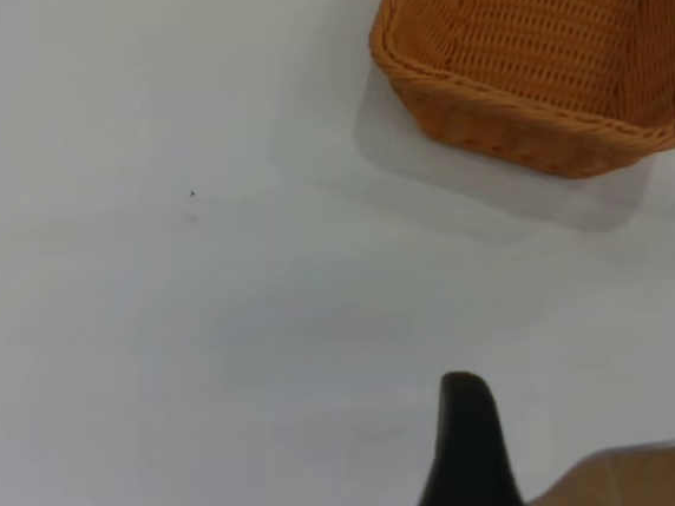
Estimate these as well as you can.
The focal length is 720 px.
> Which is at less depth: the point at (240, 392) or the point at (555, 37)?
point at (240, 392)
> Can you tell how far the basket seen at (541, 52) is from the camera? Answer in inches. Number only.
21.0
